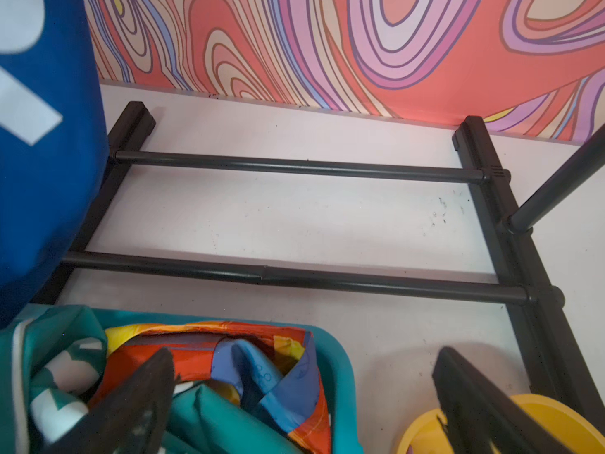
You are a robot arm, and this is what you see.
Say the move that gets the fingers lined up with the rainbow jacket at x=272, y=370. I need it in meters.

0.022 meters left, 0.088 meters down.

